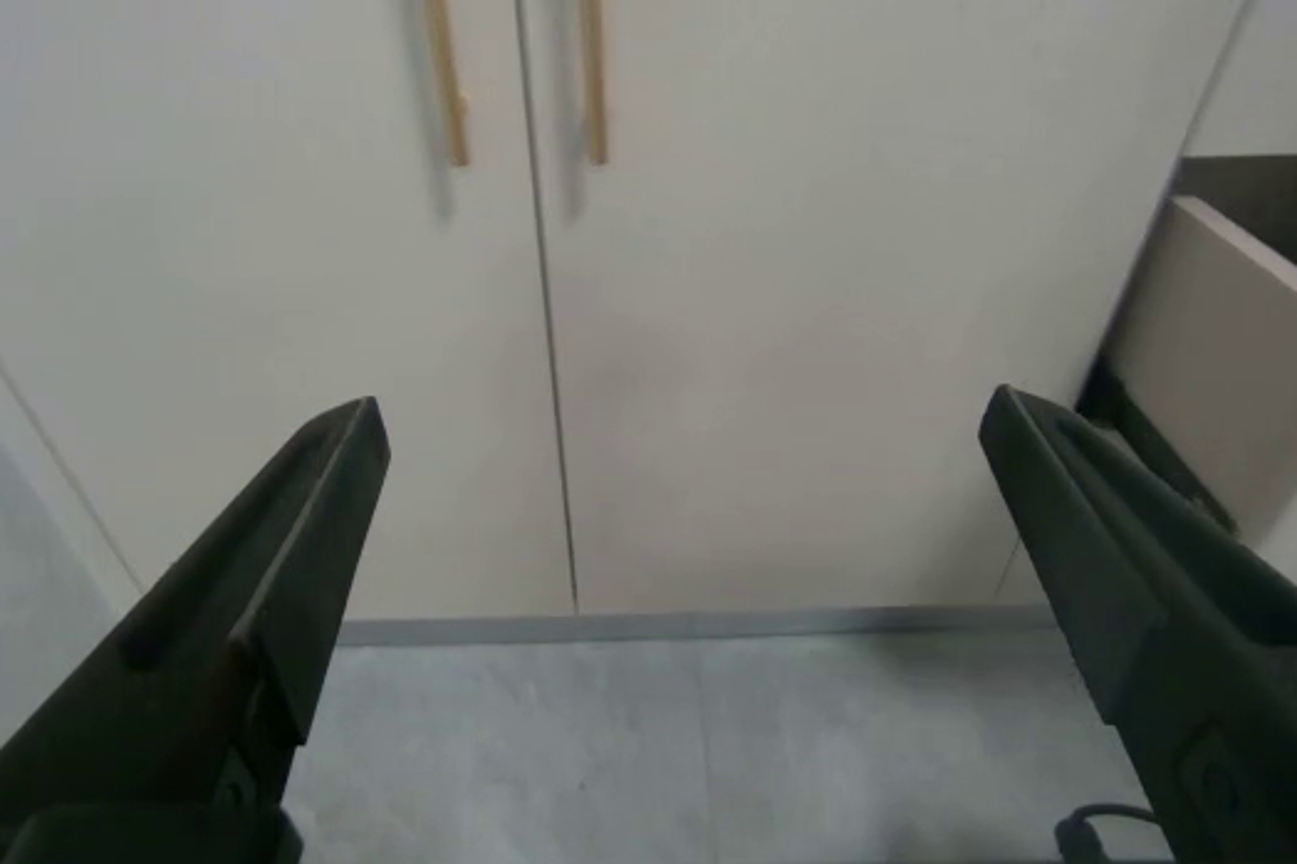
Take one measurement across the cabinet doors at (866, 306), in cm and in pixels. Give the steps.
Physical size ~ 39.0 cm
Endpoints: (553, 306), (1112, 306)
Size in pixels = 1112 - 553 = 559 px
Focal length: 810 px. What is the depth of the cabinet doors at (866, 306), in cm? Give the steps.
Depth = focal length * physical size / size in pixels = 810 * 39.0 / 559 = 56.5 cm
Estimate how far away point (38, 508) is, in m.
0.647
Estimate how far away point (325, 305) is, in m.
0.539
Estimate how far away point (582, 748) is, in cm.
78.4
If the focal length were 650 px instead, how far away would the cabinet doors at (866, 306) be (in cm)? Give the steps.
Depth = focal length * physical size / size in pixels = 650 * 39.0 / 559 = 45.3 cm
